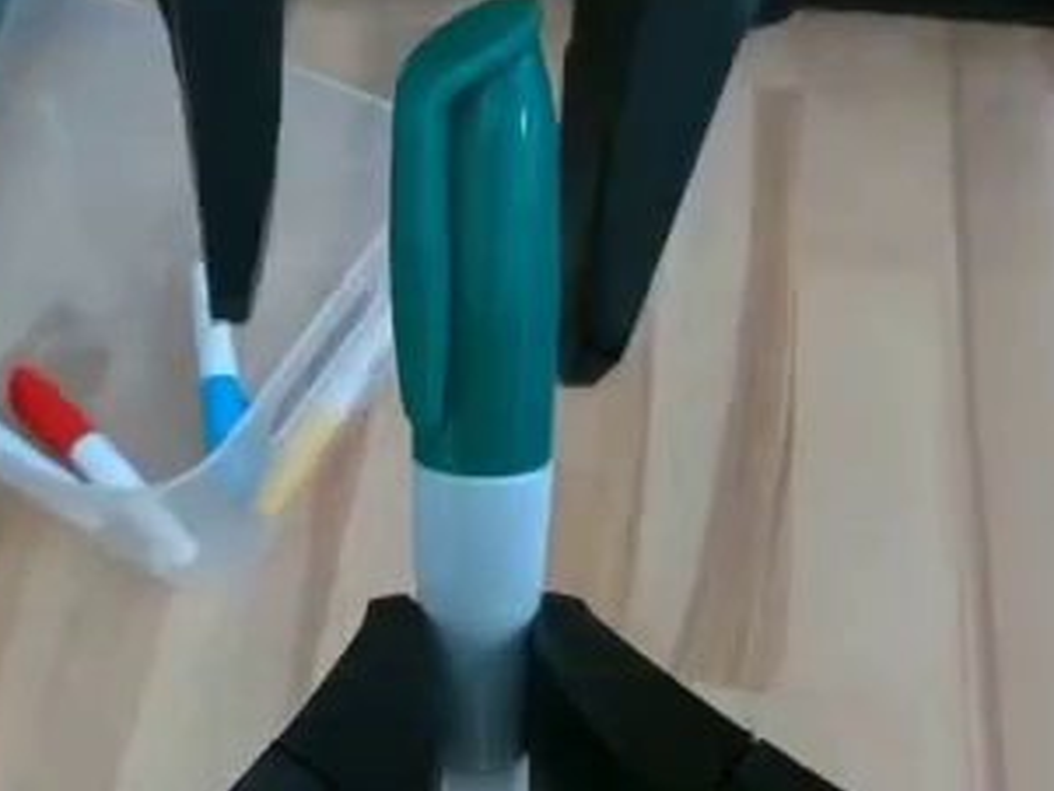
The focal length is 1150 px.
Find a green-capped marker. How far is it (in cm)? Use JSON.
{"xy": [477, 124], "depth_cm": 8.4}
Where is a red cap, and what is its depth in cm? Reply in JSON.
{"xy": [50, 418], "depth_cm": 35.3}
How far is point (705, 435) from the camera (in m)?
0.356
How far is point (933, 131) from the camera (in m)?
0.411
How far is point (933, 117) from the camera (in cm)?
41.4
